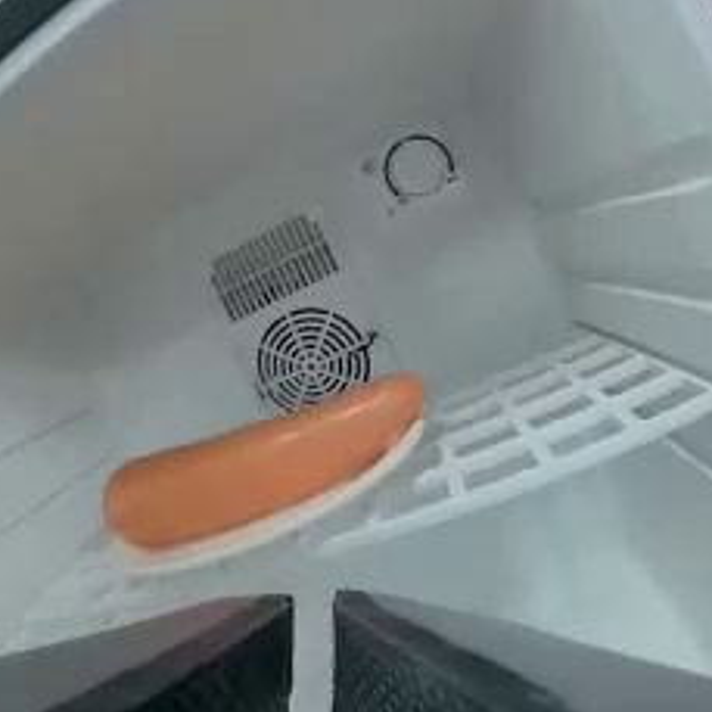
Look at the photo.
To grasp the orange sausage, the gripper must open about 0.04m.
